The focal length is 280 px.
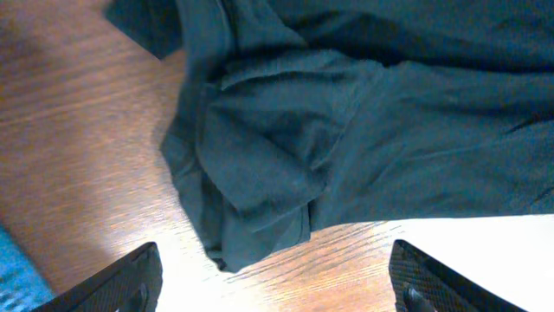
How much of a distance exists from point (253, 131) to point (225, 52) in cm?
4.8

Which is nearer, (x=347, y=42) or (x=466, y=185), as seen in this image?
(x=347, y=42)

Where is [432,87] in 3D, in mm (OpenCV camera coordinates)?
(99, -44, 178)

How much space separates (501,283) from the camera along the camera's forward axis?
0.240 meters

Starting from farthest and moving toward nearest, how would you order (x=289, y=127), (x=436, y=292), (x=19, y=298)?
(x=19, y=298)
(x=289, y=127)
(x=436, y=292)

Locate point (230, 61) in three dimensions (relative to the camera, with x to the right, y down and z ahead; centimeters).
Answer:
(-2.7, -5.4, 16.1)

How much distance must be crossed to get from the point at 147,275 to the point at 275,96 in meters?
0.109

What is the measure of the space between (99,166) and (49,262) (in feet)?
0.298

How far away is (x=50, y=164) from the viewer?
18.5 centimetres

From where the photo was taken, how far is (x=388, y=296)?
0.237 meters

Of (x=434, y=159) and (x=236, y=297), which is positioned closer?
(x=434, y=159)

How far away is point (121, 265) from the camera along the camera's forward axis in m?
0.074

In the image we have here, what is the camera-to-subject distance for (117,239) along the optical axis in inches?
8.08

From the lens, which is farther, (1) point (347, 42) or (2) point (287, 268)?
(2) point (287, 268)

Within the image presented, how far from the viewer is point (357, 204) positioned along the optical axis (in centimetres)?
20.1

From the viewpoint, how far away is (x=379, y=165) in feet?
0.625

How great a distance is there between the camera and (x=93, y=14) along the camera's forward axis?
6.28 inches

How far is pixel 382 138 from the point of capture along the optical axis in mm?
184

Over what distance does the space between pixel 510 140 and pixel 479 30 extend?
7.8 centimetres

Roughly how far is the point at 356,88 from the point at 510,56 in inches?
4.19

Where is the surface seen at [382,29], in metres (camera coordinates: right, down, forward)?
(0.063, -0.077, 0.169)

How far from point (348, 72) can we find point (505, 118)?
117 mm

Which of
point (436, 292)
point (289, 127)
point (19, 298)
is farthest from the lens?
point (19, 298)
